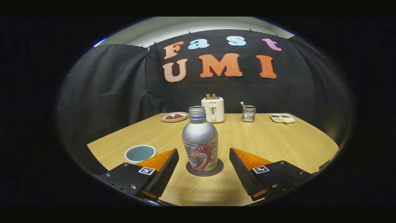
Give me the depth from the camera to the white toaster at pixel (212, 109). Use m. 0.625m.
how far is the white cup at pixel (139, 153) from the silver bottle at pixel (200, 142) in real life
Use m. 0.154m.
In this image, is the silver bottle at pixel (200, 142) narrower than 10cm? Yep.
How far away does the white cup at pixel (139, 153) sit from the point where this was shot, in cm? 18.6cm.
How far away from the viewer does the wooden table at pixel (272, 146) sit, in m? 0.282m.
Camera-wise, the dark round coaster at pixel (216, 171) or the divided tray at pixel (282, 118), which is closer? The dark round coaster.
